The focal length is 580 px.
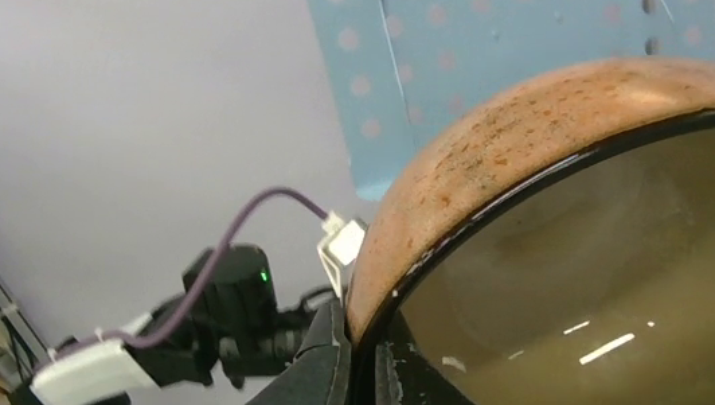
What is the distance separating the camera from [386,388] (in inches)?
3.42

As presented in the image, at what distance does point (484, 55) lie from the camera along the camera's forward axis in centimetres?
56.6

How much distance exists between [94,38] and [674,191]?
0.685 m

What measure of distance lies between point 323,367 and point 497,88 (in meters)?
0.521

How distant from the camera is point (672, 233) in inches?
6.66

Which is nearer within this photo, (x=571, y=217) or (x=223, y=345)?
(x=571, y=217)

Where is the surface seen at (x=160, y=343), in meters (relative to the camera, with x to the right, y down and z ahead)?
(-0.174, 0.125, 0.510)

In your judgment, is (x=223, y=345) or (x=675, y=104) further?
(x=223, y=345)

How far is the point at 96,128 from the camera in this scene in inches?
28.93

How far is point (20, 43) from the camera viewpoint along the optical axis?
68.9cm

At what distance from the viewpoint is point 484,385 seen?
177mm

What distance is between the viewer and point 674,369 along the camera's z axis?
173 millimetres

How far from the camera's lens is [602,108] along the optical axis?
0.101m

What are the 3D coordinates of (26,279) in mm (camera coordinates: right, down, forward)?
(-465, 108, 815)

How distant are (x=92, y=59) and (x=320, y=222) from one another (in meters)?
0.355

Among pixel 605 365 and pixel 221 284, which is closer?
pixel 605 365

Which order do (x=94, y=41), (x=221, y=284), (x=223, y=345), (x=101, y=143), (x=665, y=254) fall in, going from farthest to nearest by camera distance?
(x=101, y=143) > (x=94, y=41) > (x=223, y=345) > (x=221, y=284) > (x=665, y=254)

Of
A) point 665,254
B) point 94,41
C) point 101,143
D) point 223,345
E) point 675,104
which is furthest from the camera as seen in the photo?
point 101,143

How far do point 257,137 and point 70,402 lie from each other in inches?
14.83

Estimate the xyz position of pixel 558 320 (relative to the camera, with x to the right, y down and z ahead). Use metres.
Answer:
(0.065, 0.038, 0.184)

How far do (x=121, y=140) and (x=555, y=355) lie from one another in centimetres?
67.9

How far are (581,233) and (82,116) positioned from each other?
2.280 ft

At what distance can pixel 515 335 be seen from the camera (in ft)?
0.598
